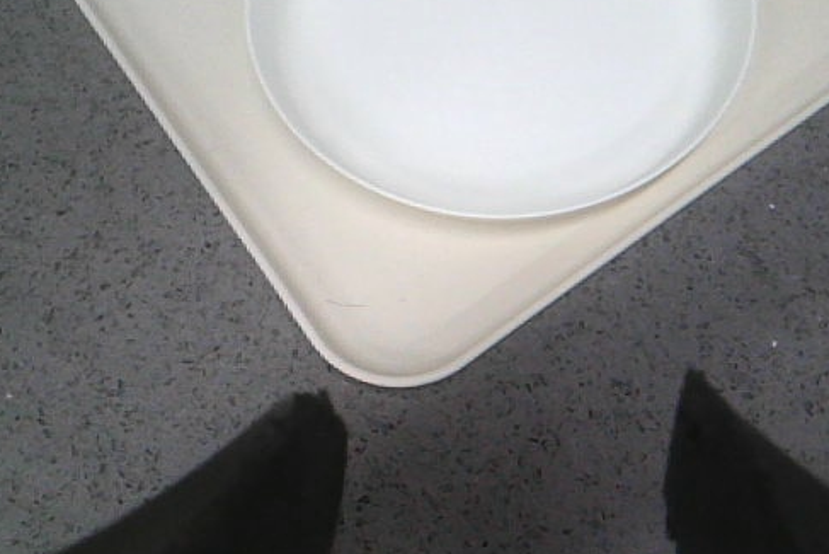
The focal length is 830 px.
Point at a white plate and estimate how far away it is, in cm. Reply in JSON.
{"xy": [503, 55], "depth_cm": 31.6}
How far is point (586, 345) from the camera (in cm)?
27.5
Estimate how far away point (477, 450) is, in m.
0.261
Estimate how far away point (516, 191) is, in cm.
29.3
